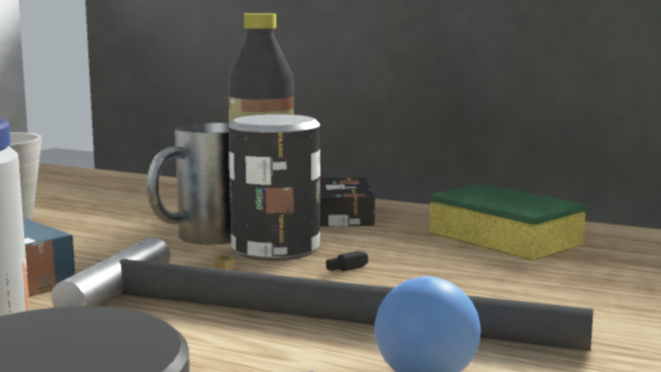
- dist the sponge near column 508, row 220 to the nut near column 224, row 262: 232 millimeters
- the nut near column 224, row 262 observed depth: 639 millimeters
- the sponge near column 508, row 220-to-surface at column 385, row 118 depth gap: 315 millimeters
